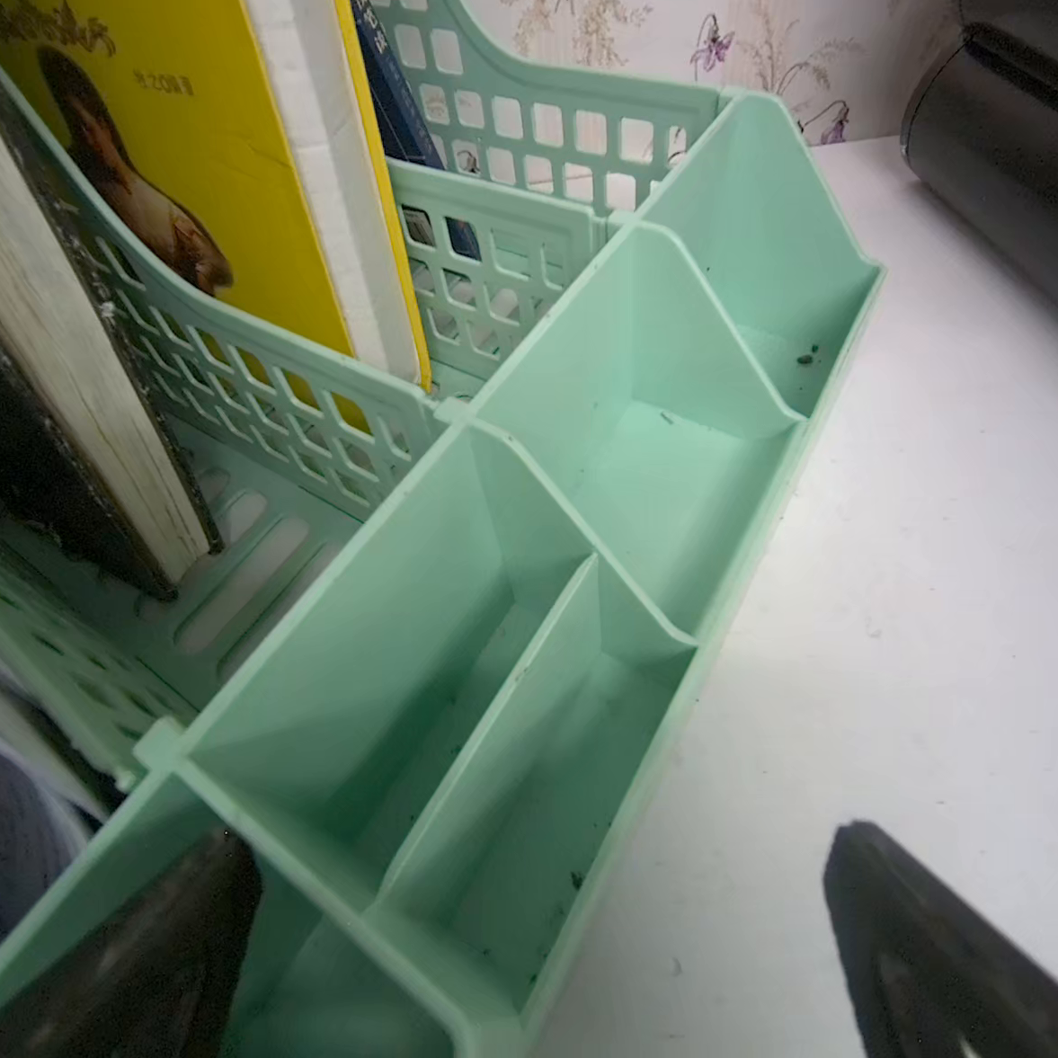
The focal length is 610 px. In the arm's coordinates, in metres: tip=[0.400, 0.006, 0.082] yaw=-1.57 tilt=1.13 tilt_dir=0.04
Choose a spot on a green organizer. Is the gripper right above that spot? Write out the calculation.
Green organizer: at (407, 689)
Spot straight below the gripper: (561, 889)
Error right in the image: about -0.037 m
Error up in the image: about 0.042 m
Image right, in the arm's axes = (cos(yaw), sin(yaw)) = (cos(-1.57), sin(-1.57)) = (0.001, -1.000)
Image up, in the arm's axes = (-sin(yaw), cos(yaw)) = (1.000, 0.001)
Move = error right * image right + error up * image up = -0.037 * (0.001, -1.000) + 0.042 * (1.000, 0.001) = (0.042, 0.037) m
Target = tip + move = (0.400, 0.006) + (0.042, 0.037) = (0.442, 0.043) m
Length of the move = sqrt(0.042^2 + 0.037^2) = 0.056 m
Lined up (within 0.02 m)? 0.056 >= 0.02, so no
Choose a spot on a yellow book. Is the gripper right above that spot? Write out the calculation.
Yellow book: at (180, 82)
Spot straight below the gripper: (561, 889)
Error right in the image: about -0.095 m
Error up in the image: about 0.174 m
Image right, in the arm's axes = (cos(yaw), sin(yaw)) = (cos(-1.57), sin(-1.57)) = (0.001, -1.000)
Image up, in the arm's axes = (-sin(yaw), cos(yaw)) = (1.000, 0.001)
Move = error right * image right + error up * image up = -0.095 * (0.001, -1.000) + 0.174 * (1.000, 0.001) = (0.174, 0.095) m
Target = tip + move = (0.400, 0.006) + (0.174, 0.095) = (0.574, 0.101) m
Length of the move = sqrt(0.174^2 + 0.095^2) = 0.198 m
Lined up (within 0.02 m)? 0.198 >= 0.02, so no
